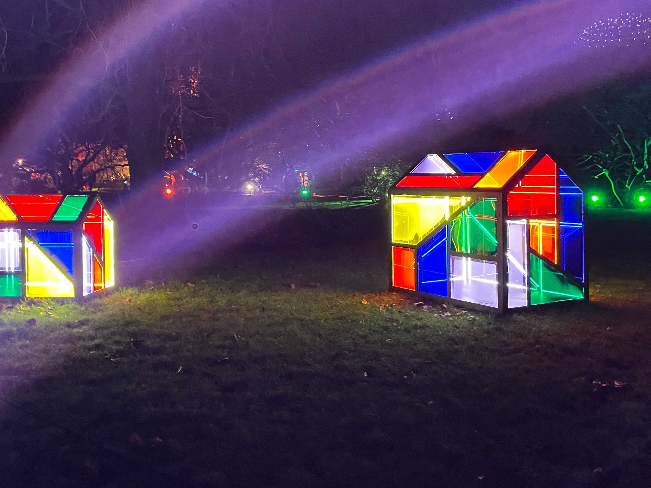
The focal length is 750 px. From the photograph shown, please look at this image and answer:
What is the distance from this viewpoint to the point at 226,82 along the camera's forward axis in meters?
16.1

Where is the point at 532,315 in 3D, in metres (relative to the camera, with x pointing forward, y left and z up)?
(10.16, -2.76, -0.95)

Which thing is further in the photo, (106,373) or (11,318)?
(11,318)

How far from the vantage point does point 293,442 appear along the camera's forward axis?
535 centimetres

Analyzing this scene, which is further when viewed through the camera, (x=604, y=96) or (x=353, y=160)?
(x=604, y=96)

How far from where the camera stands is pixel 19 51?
486 inches

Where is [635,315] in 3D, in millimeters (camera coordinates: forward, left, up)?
(10358, -4199, -959)

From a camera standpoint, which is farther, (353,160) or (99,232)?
(353,160)

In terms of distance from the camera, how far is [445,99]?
21437 mm

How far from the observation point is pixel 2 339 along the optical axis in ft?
28.9

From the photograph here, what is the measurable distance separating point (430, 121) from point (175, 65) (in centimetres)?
996

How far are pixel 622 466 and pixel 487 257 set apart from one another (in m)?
5.46

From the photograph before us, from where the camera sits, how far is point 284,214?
26.0 m

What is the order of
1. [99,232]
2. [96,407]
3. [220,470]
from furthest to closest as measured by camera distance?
[99,232], [96,407], [220,470]

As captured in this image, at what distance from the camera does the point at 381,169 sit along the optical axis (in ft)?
87.6

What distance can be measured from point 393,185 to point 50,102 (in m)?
6.69

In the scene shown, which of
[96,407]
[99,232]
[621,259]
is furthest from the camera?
[621,259]

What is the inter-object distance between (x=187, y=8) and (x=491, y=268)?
7594mm

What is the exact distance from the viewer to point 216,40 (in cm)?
1492

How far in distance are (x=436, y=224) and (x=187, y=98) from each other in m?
8.31

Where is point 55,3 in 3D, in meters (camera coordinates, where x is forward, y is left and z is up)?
(12.79, 4.67, 4.16)

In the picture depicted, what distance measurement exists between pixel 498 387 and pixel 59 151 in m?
14.4

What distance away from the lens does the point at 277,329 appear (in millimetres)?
9288
